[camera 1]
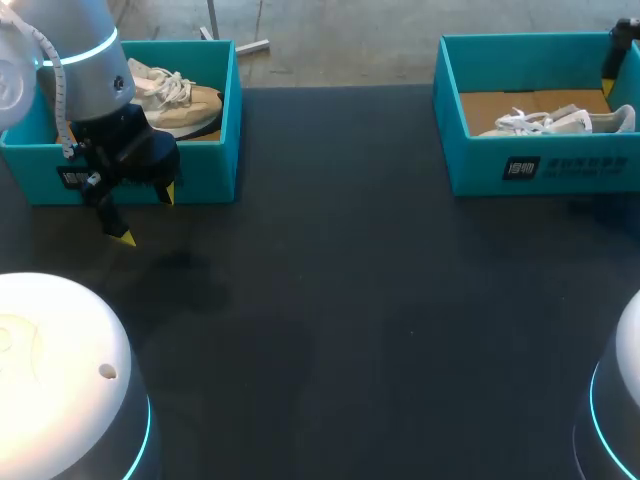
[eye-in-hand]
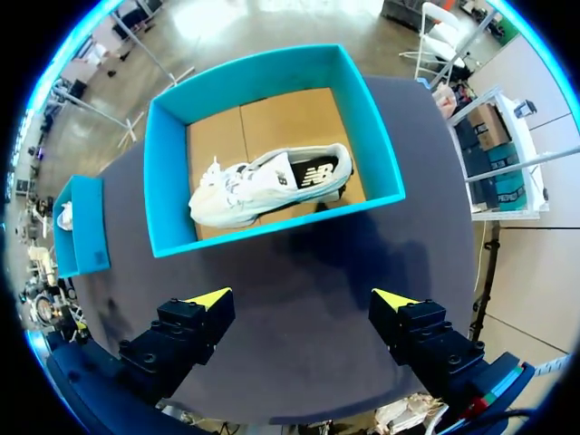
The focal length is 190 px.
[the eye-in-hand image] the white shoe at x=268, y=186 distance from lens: 25.4 cm
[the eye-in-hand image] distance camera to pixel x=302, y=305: 36.3 cm
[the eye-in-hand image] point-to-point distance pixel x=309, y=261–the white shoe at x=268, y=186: 17.6 cm
